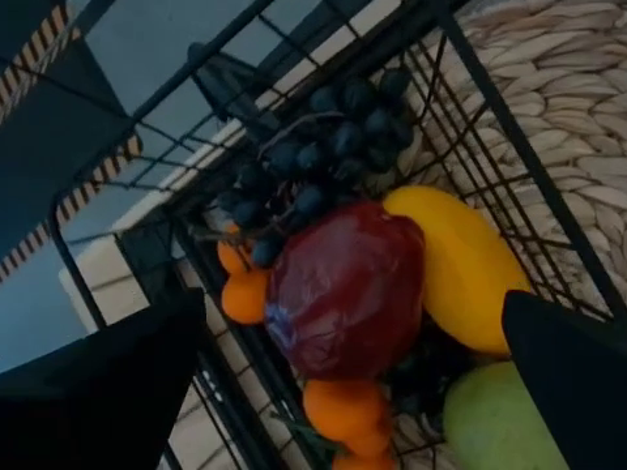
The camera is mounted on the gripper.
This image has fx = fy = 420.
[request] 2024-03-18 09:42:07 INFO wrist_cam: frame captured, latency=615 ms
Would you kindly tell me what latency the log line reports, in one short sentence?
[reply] The log line reports a latency of 615 ms.
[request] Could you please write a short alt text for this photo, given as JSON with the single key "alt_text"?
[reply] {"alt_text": "Colourful fruit in a black wire basket, seen from above in dim light"}
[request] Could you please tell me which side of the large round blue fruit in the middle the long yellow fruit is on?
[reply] The large round fruit in the middle is red, not blue, and the yellow fruit is to its right.
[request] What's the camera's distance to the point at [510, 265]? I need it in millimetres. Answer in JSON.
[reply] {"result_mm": 218}
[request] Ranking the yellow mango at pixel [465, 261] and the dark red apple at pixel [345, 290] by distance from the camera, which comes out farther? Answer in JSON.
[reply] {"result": "yellow mango"}
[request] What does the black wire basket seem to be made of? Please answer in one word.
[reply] Metal
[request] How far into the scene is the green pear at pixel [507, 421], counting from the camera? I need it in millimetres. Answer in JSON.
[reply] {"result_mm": 179}
